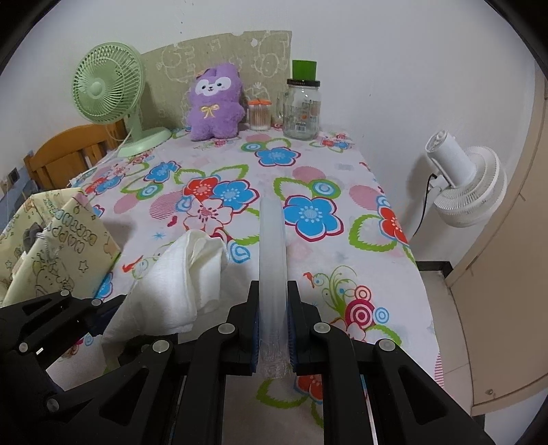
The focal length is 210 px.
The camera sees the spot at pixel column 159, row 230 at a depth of 24 centimeters.
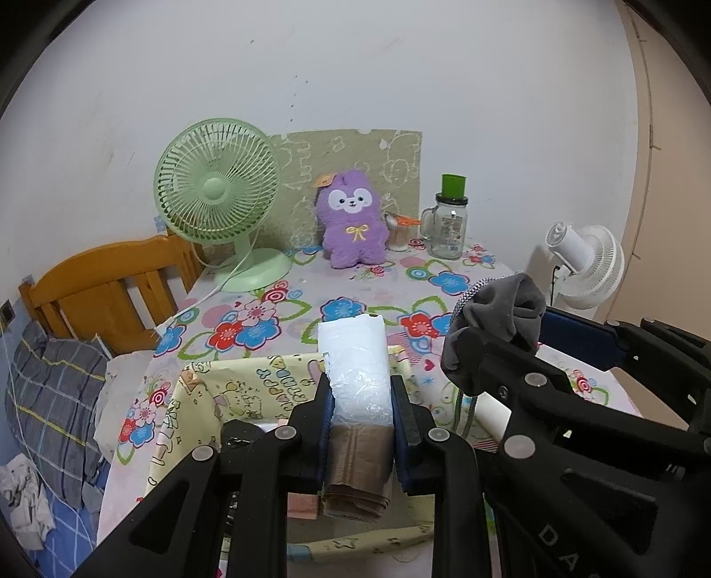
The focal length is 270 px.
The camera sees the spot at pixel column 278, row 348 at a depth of 37 centimeters.
